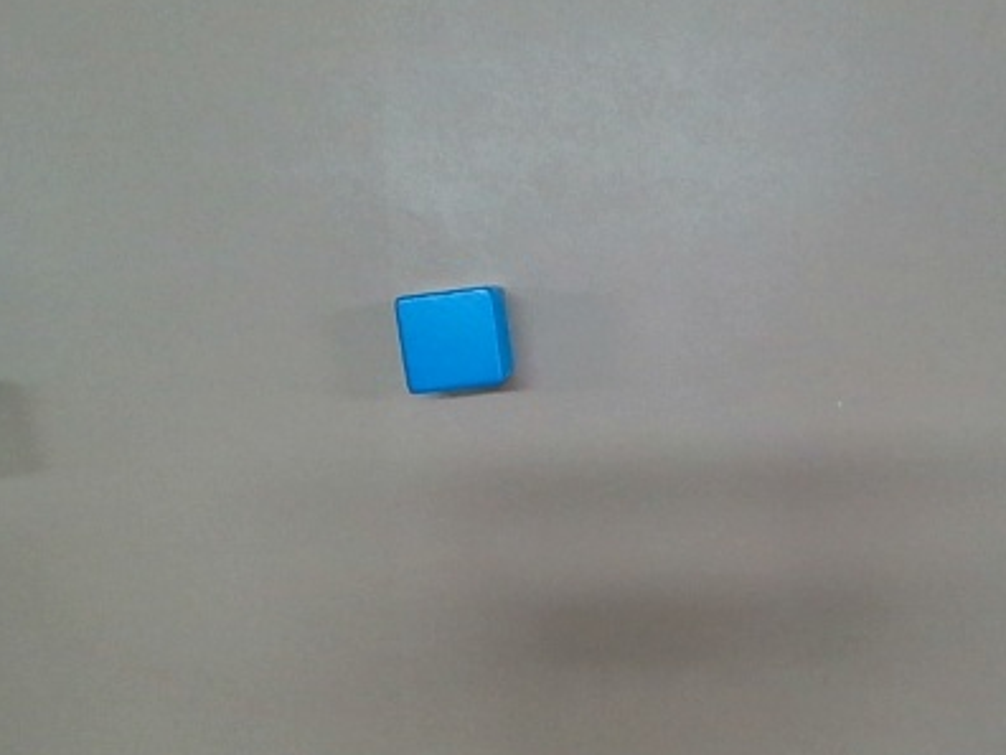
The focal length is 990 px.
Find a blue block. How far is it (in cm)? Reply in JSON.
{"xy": [453, 331], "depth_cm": 50.2}
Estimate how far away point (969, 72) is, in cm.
51.7
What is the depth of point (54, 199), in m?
0.53
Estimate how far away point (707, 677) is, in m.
0.58
